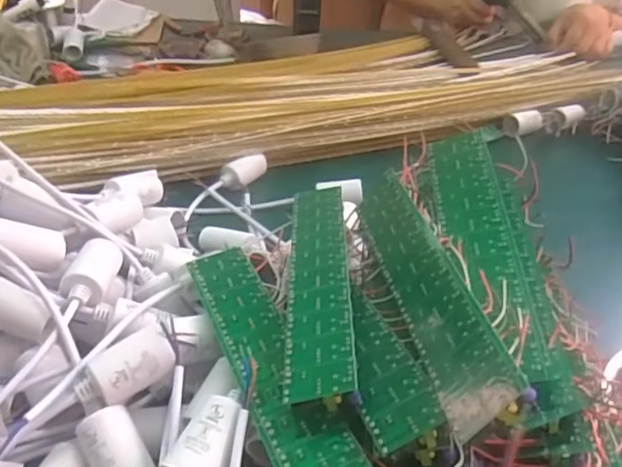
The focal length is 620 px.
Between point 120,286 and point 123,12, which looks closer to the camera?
point 120,286

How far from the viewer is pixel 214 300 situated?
372 mm

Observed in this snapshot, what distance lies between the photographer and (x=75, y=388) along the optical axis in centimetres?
32.7

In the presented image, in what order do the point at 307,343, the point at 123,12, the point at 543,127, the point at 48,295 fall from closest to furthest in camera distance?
the point at 307,343
the point at 48,295
the point at 543,127
the point at 123,12

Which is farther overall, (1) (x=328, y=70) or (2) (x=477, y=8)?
(2) (x=477, y=8)

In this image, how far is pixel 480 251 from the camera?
13.45 inches

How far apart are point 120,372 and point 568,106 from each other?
64.4cm

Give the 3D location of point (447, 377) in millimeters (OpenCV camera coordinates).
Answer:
(61, 64, 277)

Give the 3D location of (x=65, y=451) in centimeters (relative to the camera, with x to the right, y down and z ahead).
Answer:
(-13.1, 11.6, 32.9)

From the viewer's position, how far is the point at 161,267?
439mm

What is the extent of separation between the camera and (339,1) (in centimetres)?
272.7

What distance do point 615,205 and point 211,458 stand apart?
19.61 inches

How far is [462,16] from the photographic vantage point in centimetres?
107.2

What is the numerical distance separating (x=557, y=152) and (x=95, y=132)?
1.669 ft

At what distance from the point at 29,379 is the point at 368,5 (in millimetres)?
2664

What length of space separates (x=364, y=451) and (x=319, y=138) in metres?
0.419

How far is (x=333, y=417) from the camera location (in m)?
0.295

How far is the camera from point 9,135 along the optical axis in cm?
58.6

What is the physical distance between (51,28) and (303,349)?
0.787 meters

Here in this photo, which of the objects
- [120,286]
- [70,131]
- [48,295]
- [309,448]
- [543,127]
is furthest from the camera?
[543,127]

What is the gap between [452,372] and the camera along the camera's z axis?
277 millimetres

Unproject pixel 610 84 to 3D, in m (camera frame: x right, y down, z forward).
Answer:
(0.375, -0.186, 0.773)

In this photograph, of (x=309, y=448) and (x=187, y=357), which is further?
(x=187, y=357)
